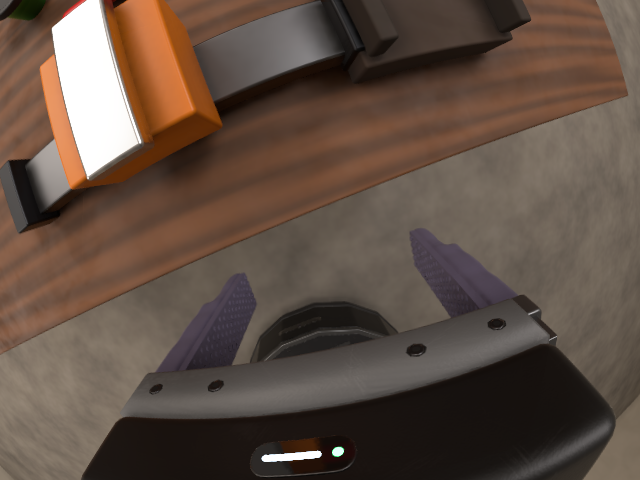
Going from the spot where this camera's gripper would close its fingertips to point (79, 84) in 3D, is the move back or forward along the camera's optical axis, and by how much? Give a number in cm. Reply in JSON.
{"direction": "back", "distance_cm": 10.4}

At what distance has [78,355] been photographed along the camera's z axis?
1040 mm

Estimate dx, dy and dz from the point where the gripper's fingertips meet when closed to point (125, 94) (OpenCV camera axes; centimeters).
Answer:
(-7.7, -7.1, -9.9)

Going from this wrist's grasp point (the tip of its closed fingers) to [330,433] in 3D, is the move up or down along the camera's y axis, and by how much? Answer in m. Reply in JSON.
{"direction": "down", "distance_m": 0.016}

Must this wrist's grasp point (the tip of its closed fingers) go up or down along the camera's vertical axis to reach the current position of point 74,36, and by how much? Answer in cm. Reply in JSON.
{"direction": "up", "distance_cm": 10.2}

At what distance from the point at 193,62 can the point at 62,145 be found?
0.075m

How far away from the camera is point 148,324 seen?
103.4 cm

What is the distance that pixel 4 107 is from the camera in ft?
0.452

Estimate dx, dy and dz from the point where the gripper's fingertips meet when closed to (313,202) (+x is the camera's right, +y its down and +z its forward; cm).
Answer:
(-1.0, -4.1, 0.1)

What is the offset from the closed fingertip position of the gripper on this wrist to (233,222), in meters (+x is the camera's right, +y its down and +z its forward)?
(-0.060, -0.029, -0.001)

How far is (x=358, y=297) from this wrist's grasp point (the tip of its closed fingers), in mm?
930

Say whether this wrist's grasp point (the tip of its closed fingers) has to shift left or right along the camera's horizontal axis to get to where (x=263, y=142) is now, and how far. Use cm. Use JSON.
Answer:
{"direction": "left", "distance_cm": 4.0}

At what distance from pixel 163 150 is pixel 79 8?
8.4 cm

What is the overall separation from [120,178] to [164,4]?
92 mm

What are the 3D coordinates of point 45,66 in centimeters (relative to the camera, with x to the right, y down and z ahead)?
(-13.1, -8.3, 8.4)

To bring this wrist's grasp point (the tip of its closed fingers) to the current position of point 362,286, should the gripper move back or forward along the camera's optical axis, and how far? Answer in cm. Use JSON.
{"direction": "forward", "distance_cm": 89.1}

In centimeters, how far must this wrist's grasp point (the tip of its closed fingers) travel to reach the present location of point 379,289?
93.9

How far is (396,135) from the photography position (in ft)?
0.592

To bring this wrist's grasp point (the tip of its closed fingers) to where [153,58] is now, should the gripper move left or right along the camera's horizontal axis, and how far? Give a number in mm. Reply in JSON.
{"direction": "left", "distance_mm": 73}

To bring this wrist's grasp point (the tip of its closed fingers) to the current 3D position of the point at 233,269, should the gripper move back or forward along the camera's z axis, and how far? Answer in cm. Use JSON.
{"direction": "forward", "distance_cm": 83.0}
